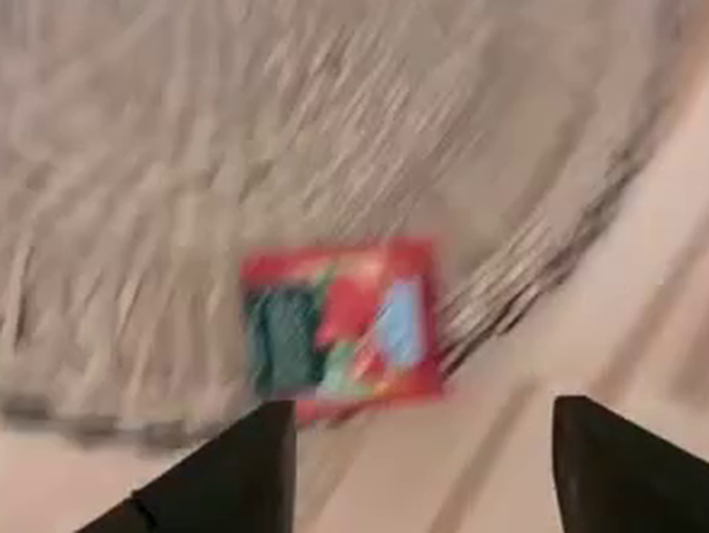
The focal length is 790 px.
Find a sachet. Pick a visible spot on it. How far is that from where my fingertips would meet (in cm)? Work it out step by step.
Where the fingertips would meet: at (431, 439), depth ≈ 11.0 cm
Sachet: at (343, 324), depth ≈ 30.5 cm
Ahead = object depth − fingertip depth = 30.5 − 11.0 = 19.5 cm
Right of the fingertips ≈ -1.6 cm
Down from the fingertips ≈ -1.1 cm
Distance = √(ahead² + right² + down²) = √(19.5² + (-1.6)² + (-1.1)²) = 19.6 cm
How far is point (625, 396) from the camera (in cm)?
34.8
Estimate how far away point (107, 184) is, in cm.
28.6
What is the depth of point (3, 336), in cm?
28.6
